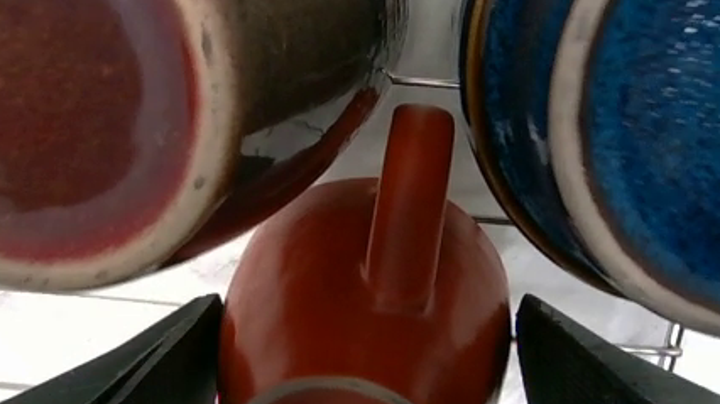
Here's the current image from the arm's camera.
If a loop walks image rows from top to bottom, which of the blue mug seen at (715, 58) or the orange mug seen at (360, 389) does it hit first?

the blue mug

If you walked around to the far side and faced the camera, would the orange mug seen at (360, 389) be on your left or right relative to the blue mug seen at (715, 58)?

right

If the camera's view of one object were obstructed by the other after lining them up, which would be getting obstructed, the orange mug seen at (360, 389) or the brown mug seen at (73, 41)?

the orange mug

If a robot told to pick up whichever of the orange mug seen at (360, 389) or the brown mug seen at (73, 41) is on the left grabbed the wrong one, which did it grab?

the orange mug

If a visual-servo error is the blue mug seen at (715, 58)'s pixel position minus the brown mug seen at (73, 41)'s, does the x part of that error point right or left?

right

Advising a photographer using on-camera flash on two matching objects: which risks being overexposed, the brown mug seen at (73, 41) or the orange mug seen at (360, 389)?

the brown mug

